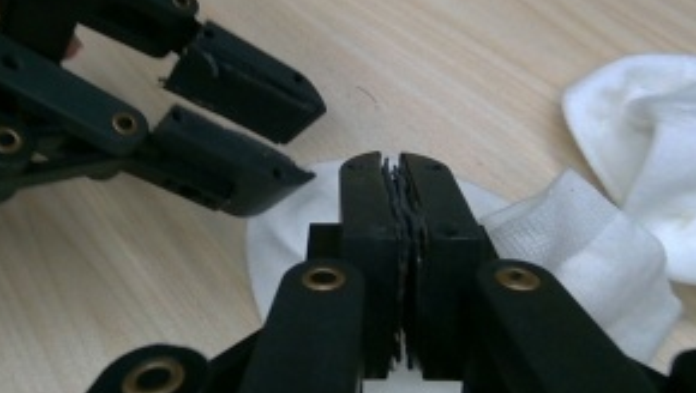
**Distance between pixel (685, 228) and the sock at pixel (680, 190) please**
11 millimetres

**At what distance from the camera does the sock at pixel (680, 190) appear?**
It's roughly 138 millimetres from the lens.

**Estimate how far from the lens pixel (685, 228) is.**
Around 141 millimetres.

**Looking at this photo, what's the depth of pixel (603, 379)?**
Roughly 52 millimetres.

